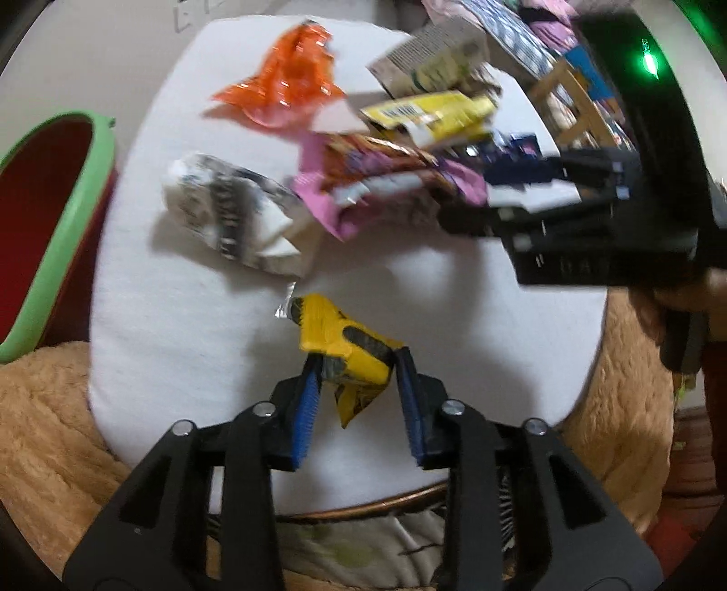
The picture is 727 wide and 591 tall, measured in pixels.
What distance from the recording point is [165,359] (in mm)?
131

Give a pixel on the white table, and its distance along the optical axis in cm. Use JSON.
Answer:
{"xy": [182, 318], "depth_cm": 14.0}

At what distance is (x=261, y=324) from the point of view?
154 mm

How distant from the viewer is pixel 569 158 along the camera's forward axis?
0.412ft

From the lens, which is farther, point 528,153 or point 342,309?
point 528,153

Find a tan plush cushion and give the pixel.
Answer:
[46,432]

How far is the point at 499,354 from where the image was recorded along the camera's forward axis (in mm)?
194

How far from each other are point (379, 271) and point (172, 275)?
0.441ft

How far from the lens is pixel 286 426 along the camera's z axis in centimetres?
7.3

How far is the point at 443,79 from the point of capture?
8.01 inches

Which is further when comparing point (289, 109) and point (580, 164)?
point (289, 109)

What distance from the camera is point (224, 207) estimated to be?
12.7cm

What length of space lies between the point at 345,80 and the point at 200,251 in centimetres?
22.0

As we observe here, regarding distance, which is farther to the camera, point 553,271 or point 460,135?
point 460,135

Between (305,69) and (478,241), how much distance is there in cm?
20.2

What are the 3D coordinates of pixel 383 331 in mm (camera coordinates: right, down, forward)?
(14, 28, 173)

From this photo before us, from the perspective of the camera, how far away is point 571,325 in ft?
0.76

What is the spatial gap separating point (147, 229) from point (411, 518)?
0.861 feet

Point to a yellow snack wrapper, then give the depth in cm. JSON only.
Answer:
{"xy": [346, 341], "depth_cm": 10.1}

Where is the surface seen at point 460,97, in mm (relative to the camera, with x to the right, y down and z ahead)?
(96, -183, 214)
